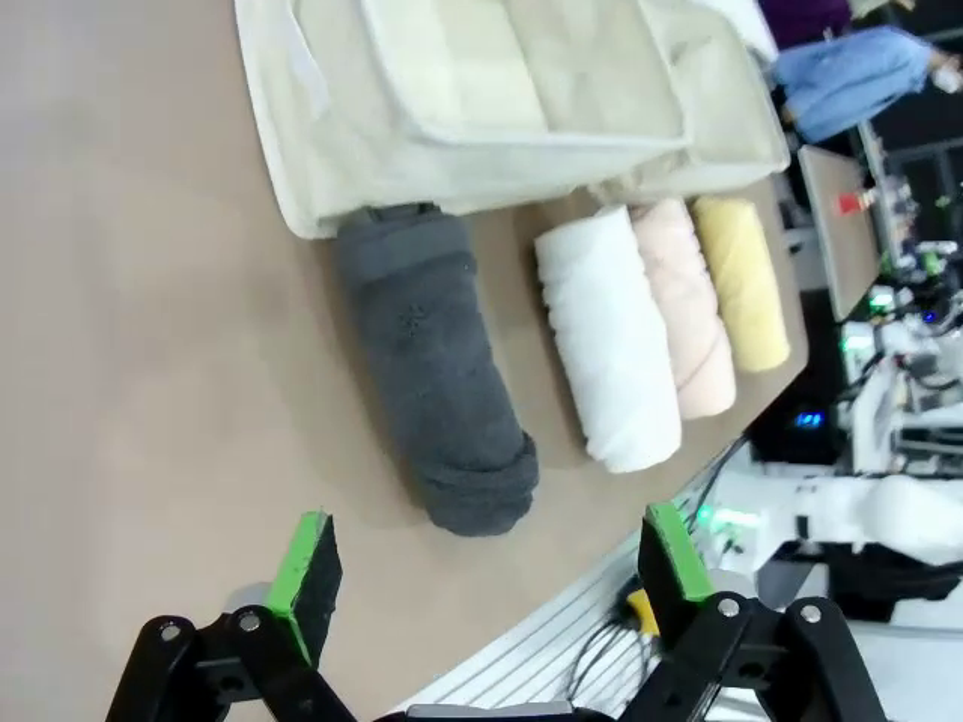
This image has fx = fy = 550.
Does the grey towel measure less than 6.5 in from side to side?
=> yes
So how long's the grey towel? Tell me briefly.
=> Maybe 8 in.
